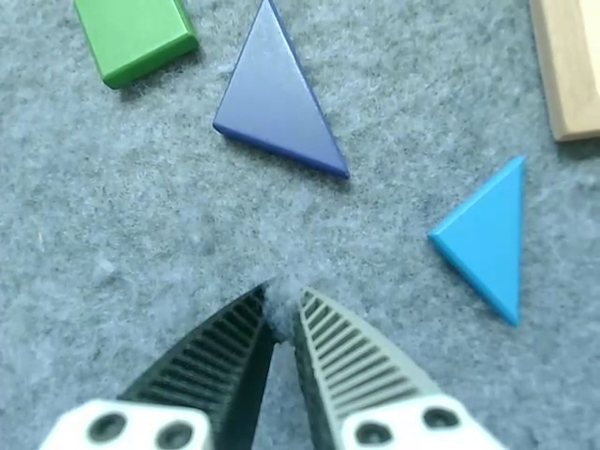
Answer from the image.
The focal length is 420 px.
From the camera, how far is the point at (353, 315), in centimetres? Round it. 11 centimetres.
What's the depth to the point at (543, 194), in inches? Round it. 5 inches.
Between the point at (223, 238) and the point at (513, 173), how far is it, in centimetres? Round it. 9 centimetres.
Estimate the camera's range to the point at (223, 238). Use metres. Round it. 0.14 metres.
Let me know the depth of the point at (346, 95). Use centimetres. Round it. 14 centimetres.
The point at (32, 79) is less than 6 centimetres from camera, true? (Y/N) N.
